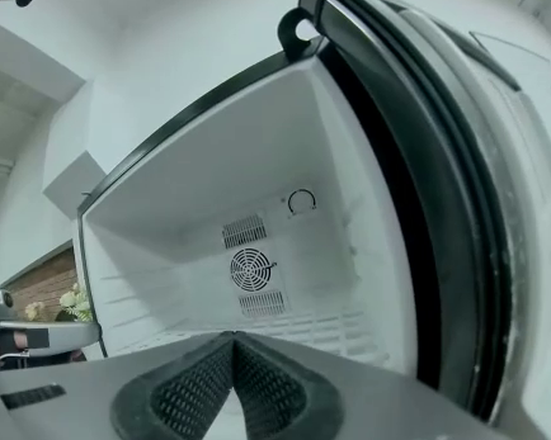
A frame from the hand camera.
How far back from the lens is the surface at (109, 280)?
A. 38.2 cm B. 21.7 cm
B.
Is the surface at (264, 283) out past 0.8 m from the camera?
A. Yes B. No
B.
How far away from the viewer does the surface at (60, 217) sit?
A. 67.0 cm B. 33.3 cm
A.
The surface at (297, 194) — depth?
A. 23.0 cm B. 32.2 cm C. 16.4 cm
B.
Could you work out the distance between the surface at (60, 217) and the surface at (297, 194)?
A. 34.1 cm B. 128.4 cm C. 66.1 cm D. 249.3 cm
B.
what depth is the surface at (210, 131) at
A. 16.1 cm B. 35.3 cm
A.
